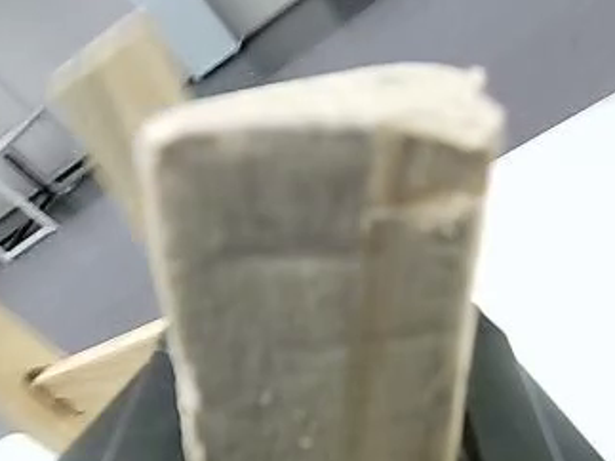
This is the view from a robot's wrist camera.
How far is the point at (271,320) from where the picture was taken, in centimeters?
5.3 centimeters
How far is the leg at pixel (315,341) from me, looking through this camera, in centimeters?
5.3 centimeters
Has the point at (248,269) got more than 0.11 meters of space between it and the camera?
No
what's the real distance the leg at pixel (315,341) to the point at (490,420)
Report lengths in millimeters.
24 millimeters
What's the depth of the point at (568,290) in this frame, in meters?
0.302 meters
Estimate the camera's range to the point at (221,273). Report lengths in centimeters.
5.2 centimeters
